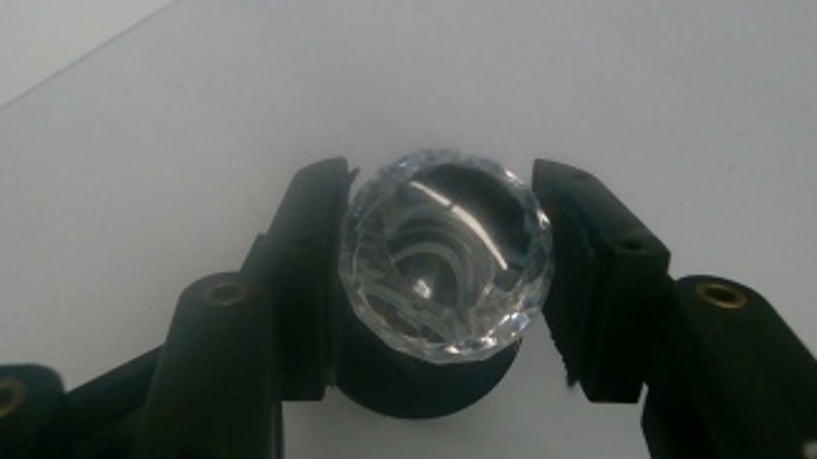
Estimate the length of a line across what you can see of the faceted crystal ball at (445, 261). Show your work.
Actual size ≈ 3.4 cm
Edges: (445, 152), (445, 361)
Apparent size = 361 - 152 = 209 px
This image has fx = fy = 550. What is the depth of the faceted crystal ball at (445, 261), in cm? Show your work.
Distance = focal length * actual size / apparent size = 550 * 3.4 / 209 = 8.9 cm
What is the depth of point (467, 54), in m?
0.207
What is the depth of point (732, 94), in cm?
21.1
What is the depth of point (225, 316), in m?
0.068
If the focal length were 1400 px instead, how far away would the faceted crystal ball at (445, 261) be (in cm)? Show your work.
Distance = focal length * actual size / apparent size = 1400 * 3.4 / 209 = 22.8 cm
